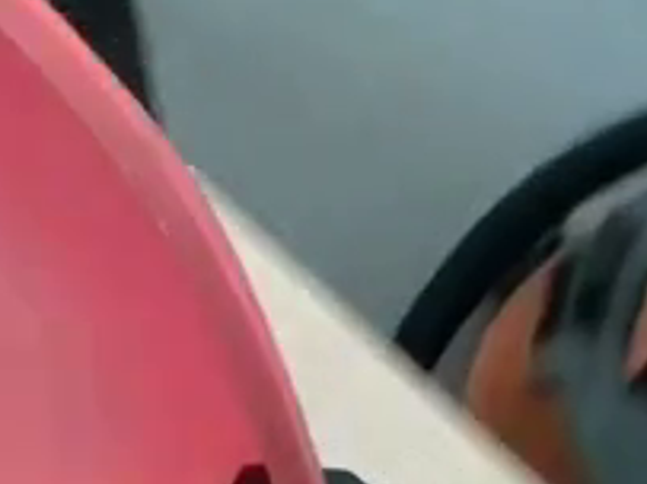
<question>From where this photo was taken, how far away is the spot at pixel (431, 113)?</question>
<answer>~142.7cm.</answer>
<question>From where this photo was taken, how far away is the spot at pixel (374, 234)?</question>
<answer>~134.9cm.</answer>
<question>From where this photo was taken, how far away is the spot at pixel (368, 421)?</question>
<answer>~28.0cm.</answer>
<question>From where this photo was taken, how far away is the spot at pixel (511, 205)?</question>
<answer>~112.7cm.</answer>
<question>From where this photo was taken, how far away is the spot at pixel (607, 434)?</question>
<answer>~84.7cm.</answer>
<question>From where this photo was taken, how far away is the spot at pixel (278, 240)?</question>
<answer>~133.3cm.</answer>
